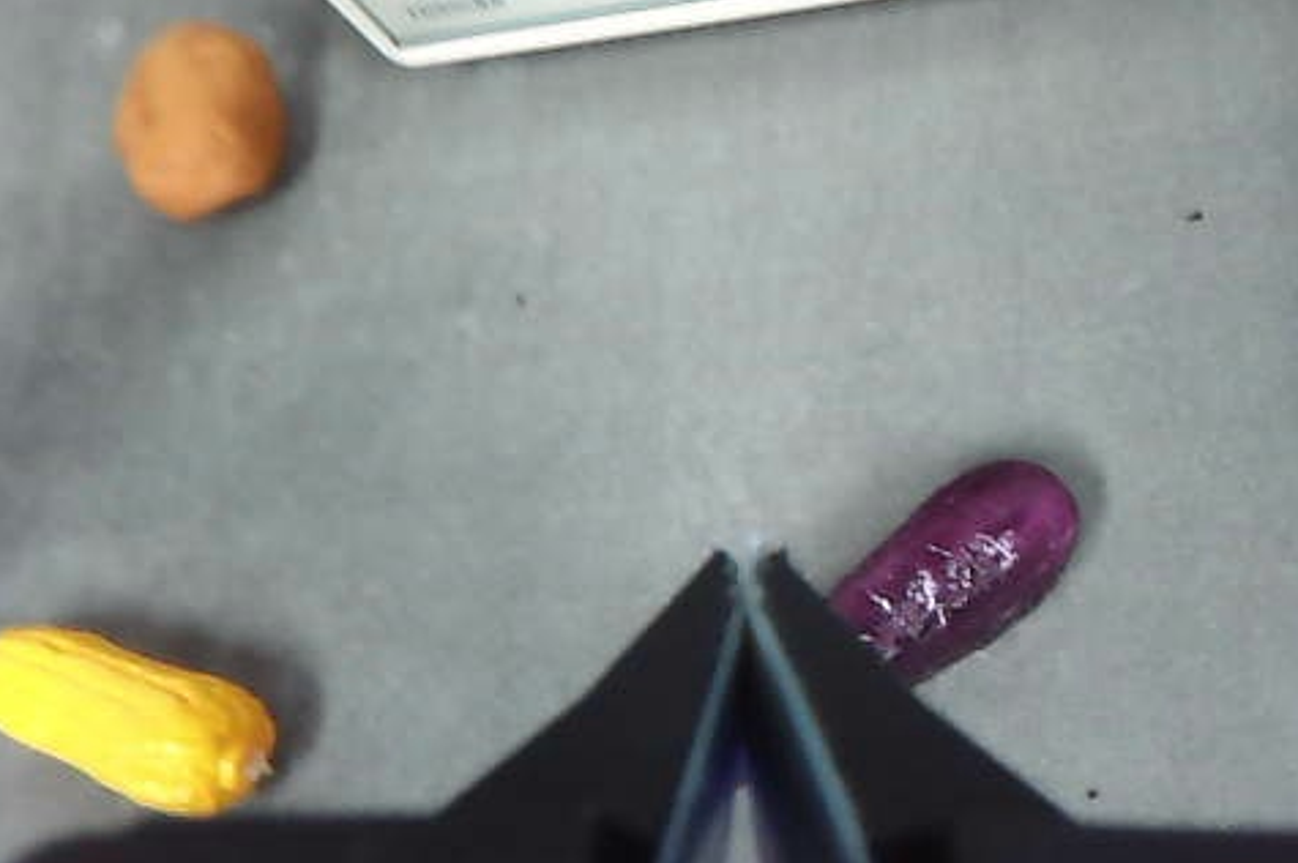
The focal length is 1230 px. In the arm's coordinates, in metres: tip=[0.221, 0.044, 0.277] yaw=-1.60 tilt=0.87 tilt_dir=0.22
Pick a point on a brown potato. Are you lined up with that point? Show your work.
Brown potato: at (198, 113)
Spot straight below the gripper: (1002, 816)
Error right in the image ≈ -0.294 m
Error up in the image ≈ 0.267 m
Image right, in the arm's axes = (cos(yaw), sin(yaw)) = (cos(-1.60), sin(-1.60)) = (-0.029, -1.000)
Image up, in the arm's axes = (-sin(yaw), cos(yaw)) = (1.000, -0.029)
Move = error right × image right + error up × image up = -0.294 × (-0.029, -1.000) + 0.267 × (1.000, -0.029) = (0.276, 0.286) m
New position = tip + move = (0.221, 0.044) + (0.276, 0.286) = (0.497, 0.330) m
Length of the move = √(0.276² + 0.286²) = 0.397 m
Lined up (within 0.02 m)? 0.397 ≥ 0.02, so no
